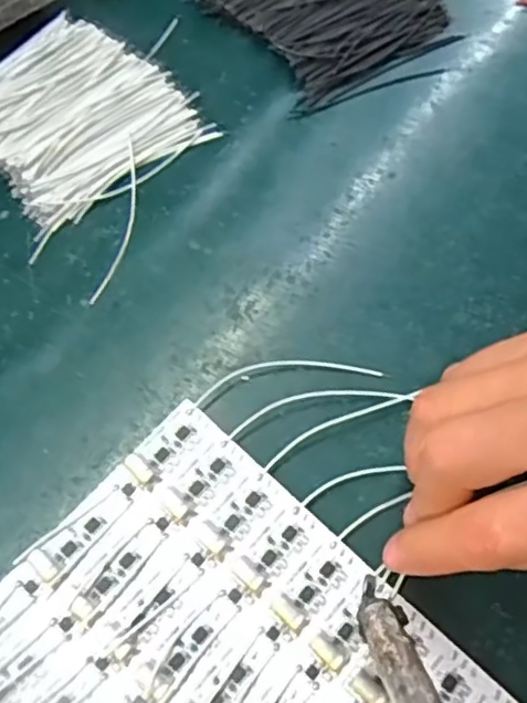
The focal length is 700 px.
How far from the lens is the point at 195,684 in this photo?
9.04 inches

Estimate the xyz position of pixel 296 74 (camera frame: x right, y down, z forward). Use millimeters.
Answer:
(15, -130, 330)

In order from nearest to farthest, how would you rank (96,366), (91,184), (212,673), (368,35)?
(212,673) < (96,366) < (91,184) < (368,35)

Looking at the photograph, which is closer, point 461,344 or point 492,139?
point 461,344

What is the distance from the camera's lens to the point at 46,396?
0.879ft

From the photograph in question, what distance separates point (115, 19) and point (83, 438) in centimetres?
21.6

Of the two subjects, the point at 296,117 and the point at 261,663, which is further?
the point at 296,117

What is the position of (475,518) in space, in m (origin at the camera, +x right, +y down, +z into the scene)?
(0.061, 0.048, 0.202)

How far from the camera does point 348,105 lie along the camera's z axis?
1.081 feet

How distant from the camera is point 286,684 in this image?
0.761 feet

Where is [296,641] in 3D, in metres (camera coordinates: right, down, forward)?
(0.011, 0.099, 0.236)

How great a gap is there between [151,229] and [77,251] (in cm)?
3.3

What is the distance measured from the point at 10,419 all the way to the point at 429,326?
17.1 centimetres

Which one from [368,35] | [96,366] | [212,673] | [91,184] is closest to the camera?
[212,673]

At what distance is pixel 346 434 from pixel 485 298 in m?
0.085

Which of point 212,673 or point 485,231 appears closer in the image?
point 212,673

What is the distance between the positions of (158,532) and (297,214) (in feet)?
0.483

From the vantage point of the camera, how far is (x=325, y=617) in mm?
240

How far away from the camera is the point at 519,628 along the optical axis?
0.245 meters

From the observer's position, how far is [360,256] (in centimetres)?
29.9

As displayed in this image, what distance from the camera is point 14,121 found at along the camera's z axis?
0.994 feet

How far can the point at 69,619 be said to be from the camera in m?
0.235

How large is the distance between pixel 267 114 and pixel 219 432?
15.6cm
